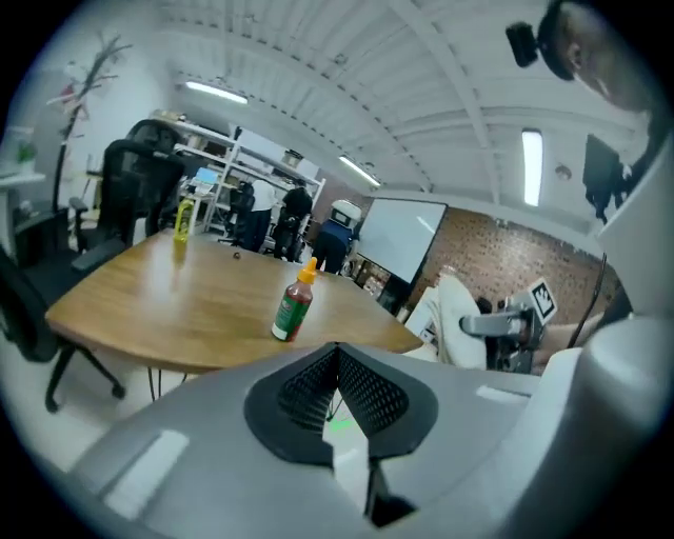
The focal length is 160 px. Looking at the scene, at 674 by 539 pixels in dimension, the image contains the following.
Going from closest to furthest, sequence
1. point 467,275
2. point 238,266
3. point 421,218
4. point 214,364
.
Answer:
point 214,364 < point 238,266 < point 421,218 < point 467,275

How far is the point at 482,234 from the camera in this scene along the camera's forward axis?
2.265 meters

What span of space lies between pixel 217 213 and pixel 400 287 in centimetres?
391.3

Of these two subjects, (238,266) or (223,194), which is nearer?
(238,266)

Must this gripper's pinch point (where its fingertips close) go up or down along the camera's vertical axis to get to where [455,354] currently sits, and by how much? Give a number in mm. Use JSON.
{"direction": "down", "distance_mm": 71}

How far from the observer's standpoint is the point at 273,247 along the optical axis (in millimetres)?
3129

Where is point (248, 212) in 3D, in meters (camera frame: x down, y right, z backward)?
(-0.806, -1.324, -2.135)

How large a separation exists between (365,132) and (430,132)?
121.3 cm

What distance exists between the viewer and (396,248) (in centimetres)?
172.6

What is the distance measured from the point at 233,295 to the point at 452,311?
462 millimetres

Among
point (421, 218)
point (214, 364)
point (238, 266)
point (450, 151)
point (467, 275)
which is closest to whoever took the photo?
point (214, 364)

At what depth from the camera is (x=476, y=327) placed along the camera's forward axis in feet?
0.594

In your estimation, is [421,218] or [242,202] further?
[242,202]

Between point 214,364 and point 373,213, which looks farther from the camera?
point 373,213

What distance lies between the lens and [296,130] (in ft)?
9.527

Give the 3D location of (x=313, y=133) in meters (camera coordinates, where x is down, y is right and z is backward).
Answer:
(-3.046, -0.531, -2.998)

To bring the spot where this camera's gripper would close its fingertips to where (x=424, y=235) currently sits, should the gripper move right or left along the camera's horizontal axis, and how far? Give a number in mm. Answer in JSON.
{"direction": "right", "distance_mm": 886}

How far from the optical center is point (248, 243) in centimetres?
230.8

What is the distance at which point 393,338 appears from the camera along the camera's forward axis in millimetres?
514

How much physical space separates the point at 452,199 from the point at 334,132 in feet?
9.562

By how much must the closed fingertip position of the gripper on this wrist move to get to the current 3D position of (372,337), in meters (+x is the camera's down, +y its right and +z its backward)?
(0.172, 0.104, -0.357)

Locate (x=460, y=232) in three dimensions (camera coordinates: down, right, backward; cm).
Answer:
(-65.9, 242.1, -260.6)

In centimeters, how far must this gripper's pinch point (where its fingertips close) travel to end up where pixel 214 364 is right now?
22.7

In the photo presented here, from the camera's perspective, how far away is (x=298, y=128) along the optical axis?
9.341 ft

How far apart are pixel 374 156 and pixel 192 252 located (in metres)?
3.976

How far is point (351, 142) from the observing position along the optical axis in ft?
9.864

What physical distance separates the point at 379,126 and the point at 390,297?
310.9 cm
